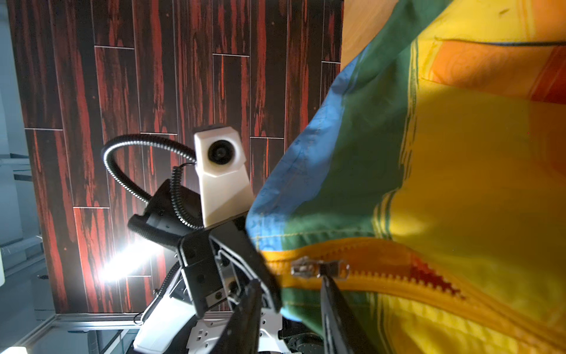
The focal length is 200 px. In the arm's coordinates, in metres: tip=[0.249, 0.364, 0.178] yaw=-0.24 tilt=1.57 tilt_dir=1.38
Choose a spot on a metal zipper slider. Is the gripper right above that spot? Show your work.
Metal zipper slider: at (318, 269)
Where the gripper would land: (350, 290)
Error right in the picture ≈ 0.003 m
Error up in the picture ≈ 0.007 m
Picture right, in the arm's axes = (cos(yaw), sin(yaw)) = (cos(-0.24), sin(-0.24)) = (0.971, -0.238)
Picture up, in the arm's axes = (-sin(yaw), cos(yaw)) = (0.238, 0.971)
Move = error right × picture right + error up × picture up = 0.003 × (0.971, -0.238) + 0.007 × (0.238, 0.971) = (0.005, 0.006) m
New position = tip + move = (0.249, 0.364) + (0.005, 0.006) = (0.254, 0.370) m
Distance to move = √(0.005² + 0.006²) = 0.008 m
Lined up (within 0.02 m)? 0.008 < 0.02, so yes
